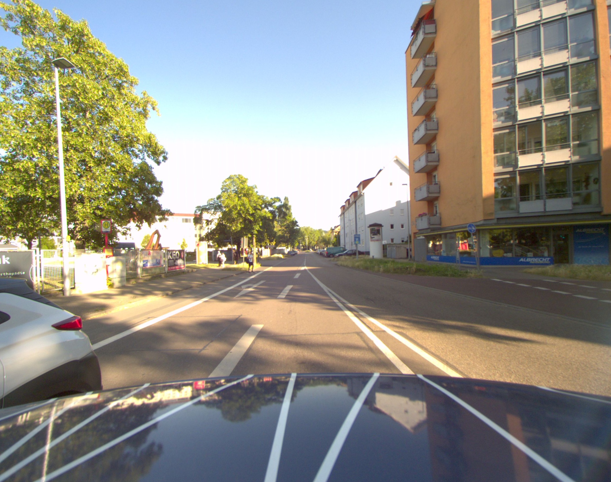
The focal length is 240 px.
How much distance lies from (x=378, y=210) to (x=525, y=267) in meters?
33.0

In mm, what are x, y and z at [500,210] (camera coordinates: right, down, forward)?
(12656, -1962, 16743)

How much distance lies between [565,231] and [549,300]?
11412 millimetres

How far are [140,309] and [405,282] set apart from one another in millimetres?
11149

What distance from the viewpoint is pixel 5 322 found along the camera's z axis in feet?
4.77

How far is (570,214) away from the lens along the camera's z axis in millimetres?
14582

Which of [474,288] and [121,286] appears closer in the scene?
[474,288]

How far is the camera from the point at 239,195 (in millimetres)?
24472

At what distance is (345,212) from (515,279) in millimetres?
61061

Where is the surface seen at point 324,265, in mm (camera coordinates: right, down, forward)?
(1922, 2631, 26310)

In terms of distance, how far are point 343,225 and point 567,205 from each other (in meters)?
62.4

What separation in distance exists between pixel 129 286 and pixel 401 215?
4575 centimetres

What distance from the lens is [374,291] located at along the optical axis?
9796mm

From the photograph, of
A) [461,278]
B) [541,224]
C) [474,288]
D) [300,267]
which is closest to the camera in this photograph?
[474,288]

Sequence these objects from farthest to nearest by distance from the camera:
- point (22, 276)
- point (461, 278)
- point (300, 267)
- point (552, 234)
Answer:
point (300, 267) > point (552, 234) > point (461, 278) > point (22, 276)

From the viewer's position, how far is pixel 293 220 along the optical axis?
6376cm

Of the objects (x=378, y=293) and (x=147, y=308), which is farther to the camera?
(x=378, y=293)

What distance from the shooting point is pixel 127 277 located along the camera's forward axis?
39.7 ft

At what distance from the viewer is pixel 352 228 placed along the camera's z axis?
62200mm

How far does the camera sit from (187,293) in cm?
1059

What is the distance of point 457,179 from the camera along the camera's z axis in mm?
19590

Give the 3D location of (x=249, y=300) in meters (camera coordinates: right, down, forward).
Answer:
(-2.00, 2.10, 8.34)

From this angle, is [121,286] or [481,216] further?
[481,216]
